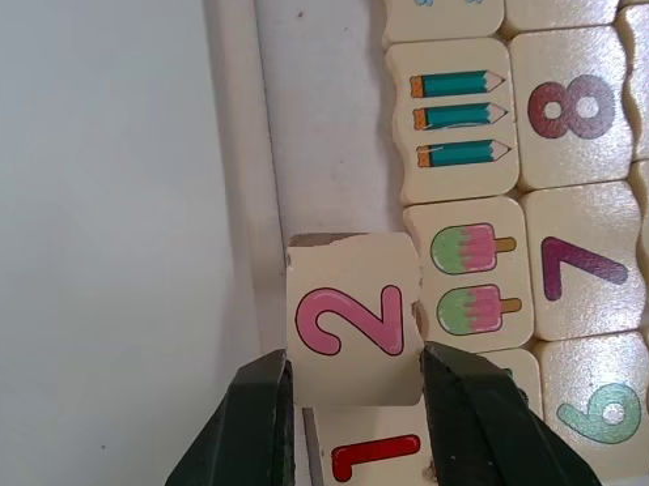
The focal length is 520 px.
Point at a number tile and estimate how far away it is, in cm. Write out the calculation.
Location: (575, 132)
Edge pixels: (565, 31), (577, 183)
Size in pixels = sqrt((577 - 565)^2 + (183 - 31)^2) = 152 px
Real size ≈ 3.4 cm
Depth = focal length * real size / size in pixels = 520 * 3.4 / 152 = 11.6 cm
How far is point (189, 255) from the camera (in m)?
0.12
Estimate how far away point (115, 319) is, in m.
0.12
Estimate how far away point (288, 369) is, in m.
0.09
